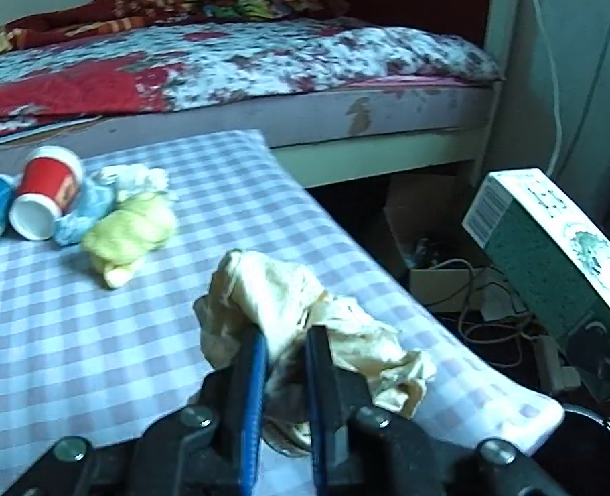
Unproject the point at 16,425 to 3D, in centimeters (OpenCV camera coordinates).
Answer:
(-17.6, 11.3, 19.0)

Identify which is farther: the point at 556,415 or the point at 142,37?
the point at 142,37

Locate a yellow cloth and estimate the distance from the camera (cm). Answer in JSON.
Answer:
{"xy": [129, 236], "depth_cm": 29.4}

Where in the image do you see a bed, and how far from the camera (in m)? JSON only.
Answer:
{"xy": [230, 72], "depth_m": 0.608}

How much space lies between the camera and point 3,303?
270 mm

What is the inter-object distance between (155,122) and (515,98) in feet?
2.785

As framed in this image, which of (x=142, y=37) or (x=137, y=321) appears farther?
(x=142, y=37)

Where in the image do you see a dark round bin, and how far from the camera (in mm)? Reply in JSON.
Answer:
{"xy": [591, 454], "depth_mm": 416}

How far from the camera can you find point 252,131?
586mm

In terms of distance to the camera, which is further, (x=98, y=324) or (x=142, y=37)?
(x=142, y=37)

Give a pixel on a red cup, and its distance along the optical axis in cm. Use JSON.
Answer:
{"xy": [49, 192], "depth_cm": 32.4}

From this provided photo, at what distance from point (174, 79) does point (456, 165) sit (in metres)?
0.758

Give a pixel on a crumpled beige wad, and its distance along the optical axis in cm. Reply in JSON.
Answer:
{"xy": [290, 299], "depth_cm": 12.6}

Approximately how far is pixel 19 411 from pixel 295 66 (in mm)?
637

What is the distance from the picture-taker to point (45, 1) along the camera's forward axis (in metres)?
1.313

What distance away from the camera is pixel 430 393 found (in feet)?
0.771

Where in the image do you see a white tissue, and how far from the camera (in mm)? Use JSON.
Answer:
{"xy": [136, 179], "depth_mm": 373}

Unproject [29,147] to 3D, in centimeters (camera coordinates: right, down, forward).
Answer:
(-39.8, -14.4, 48.6)

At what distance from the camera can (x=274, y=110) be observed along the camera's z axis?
65.4 cm

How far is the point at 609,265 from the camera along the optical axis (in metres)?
0.165

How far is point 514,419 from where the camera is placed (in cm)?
22.0

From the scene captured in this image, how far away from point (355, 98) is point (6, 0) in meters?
1.708

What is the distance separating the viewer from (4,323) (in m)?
0.254
